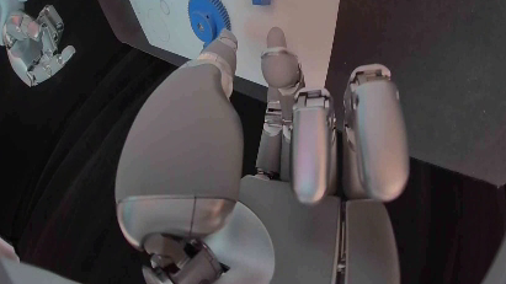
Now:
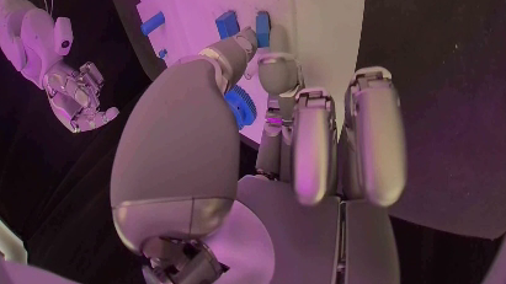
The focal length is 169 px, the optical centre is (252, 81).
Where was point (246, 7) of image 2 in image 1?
out of view
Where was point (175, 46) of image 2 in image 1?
out of view
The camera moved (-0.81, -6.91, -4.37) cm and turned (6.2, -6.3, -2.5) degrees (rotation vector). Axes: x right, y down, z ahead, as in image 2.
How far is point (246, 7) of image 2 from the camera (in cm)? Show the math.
In image 1: out of view, so can't triangulate
Depth by eye ≈ 14.8 cm
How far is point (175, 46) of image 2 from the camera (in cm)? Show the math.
In image 1: out of view, so can't triangulate
Depth by eye ≈ 26.6 cm
